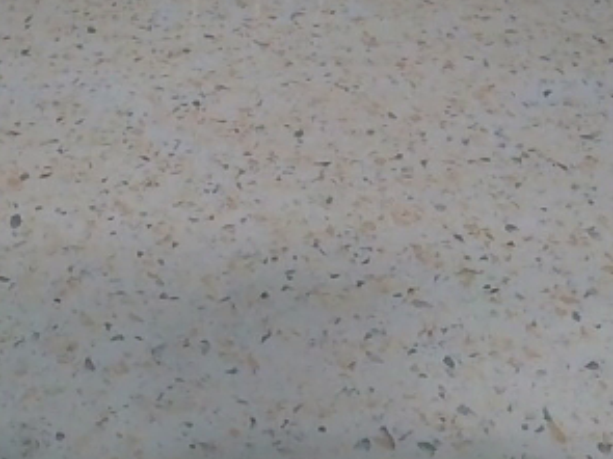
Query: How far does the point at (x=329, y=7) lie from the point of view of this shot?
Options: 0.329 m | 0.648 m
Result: 0.329 m
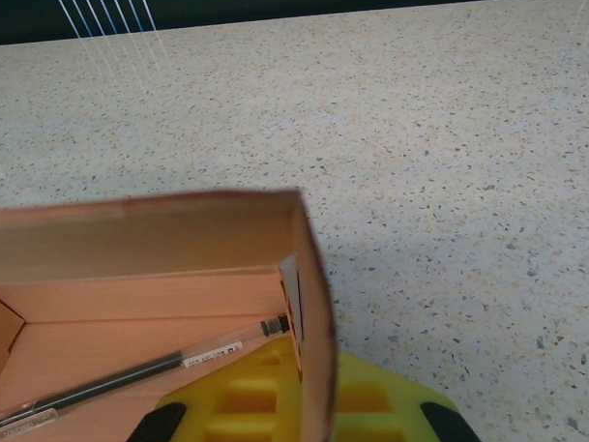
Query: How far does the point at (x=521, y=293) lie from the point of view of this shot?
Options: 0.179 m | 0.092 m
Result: 0.179 m
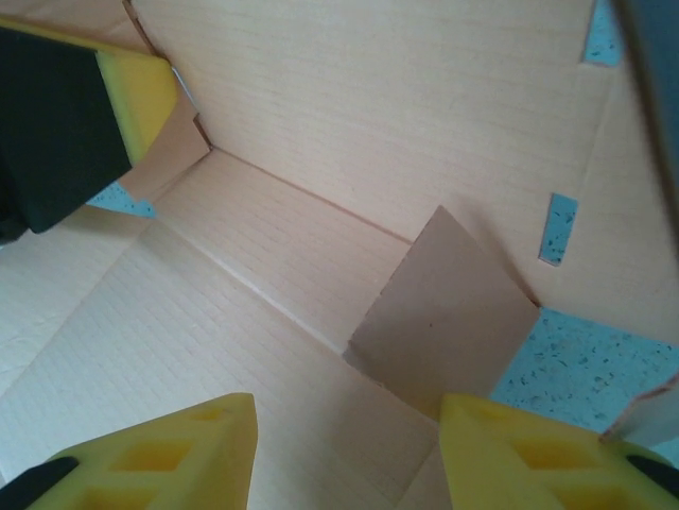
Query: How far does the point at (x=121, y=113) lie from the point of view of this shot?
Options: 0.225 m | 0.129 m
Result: 0.129 m
